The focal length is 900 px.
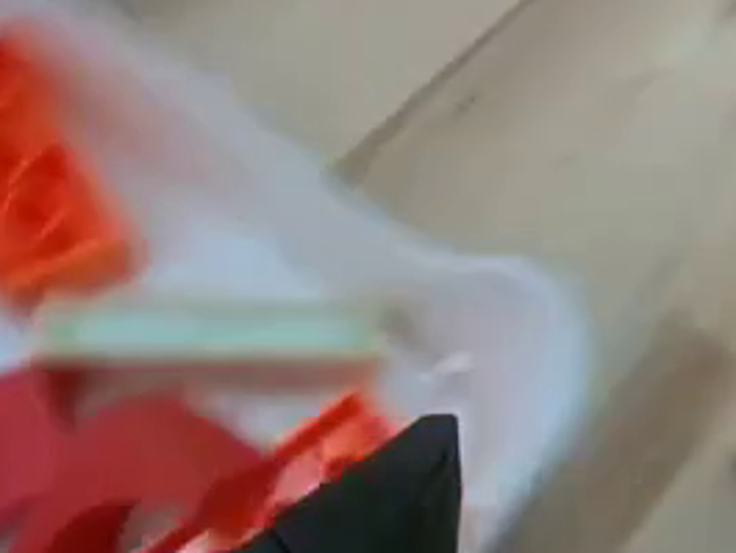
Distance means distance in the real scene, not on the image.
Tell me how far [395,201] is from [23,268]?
0.097m

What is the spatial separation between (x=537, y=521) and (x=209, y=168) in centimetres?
12.3

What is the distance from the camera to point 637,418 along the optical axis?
0.246 metres

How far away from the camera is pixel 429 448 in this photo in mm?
94

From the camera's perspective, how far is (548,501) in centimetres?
23.7

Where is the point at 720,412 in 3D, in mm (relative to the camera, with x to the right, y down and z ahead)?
(102, 40, 247)

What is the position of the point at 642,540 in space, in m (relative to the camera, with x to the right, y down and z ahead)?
(0.074, 0.072, 0.234)

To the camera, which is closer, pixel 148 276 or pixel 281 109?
pixel 148 276

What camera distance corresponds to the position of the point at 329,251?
0.223 m

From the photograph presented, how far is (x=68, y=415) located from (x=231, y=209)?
0.062 meters

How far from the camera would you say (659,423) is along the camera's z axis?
0.246 meters

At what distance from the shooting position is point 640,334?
255mm

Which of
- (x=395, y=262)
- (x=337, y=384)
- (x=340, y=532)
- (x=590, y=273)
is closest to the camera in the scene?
(x=340, y=532)

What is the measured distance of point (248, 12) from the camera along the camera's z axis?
0.287 meters

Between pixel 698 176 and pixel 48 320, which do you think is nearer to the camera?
pixel 48 320

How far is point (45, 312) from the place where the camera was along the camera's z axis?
219 mm

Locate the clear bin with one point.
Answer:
[490, 365]

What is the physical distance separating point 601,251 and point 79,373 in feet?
0.473
